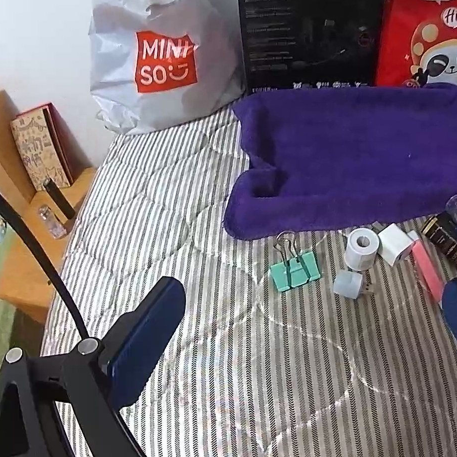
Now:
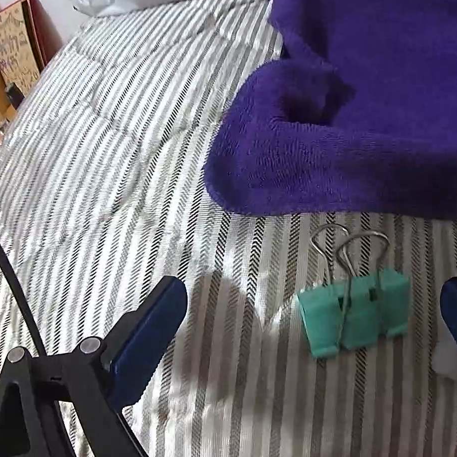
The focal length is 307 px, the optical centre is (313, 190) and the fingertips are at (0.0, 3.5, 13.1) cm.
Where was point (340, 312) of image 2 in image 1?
[286, 269]
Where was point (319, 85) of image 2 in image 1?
[269, 178]
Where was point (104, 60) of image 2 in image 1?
[145, 169]
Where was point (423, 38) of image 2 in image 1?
[334, 128]
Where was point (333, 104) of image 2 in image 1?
[279, 185]
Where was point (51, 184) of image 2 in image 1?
[134, 241]
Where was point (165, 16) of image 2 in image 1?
[176, 136]
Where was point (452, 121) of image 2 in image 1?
[355, 176]
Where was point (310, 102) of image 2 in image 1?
[266, 187]
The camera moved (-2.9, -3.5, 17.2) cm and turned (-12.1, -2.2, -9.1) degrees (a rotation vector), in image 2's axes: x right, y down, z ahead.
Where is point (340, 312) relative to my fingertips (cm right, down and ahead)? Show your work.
Match in image 1: (286, 269)
Lens distortion: small
With the camera's turn undone = (286, 269) rotated by (12.1, 2.2, 9.1) degrees = (292, 198)
Parallax in y = 198 - 312 = -114 px
Pixels from centre = 198 - 190 = 8 px
Depth = (focal length * move down - pixels from centre * move ahead) / parallax = (307 * (-3.5) - 8 * 17.2) / (-114) = (-1074.5 - 137.6) / (-114) = -1212.1 / (-114) = 10.6 cm
Right of the camera: about 1.0 cm
Down from the camera: about 4.5 cm
From the fingertips = (right, down, depth) - fingertips = (1.0, 4.5, 10.6) - (0.0, 3.5, 13.1) = (1.0, 1.0, -2.5) cm
Would the fingertips close on that exact spot? maybe
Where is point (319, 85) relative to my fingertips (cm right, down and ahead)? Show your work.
Match in image 1: (269, 178)
Lens distortion: too large to triangulate
Depth by eye: about 14.2 cm
Right of the camera: about 0.3 cm
Down from the camera: about -5.1 cm
From the fingertips = (right, down, depth) - fingertips = (0.3, -5.1, 14.2) - (0.0, 3.5, 13.1) = (0.3, -8.6, 1.1) cm
Would the fingertips close on that exact spot? no
